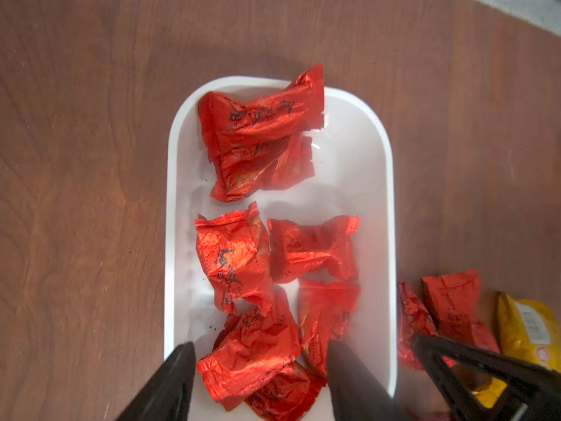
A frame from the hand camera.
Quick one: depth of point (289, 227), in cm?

Close to 21.5 cm.

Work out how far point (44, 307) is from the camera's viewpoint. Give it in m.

That's 0.171 m.

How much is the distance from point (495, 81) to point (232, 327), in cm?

Roughly 47.2 cm in a straight line.

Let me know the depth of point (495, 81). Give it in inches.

About 14.3 in.

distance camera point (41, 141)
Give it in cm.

Somewhere near 17.0 cm.

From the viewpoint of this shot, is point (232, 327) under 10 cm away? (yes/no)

No.

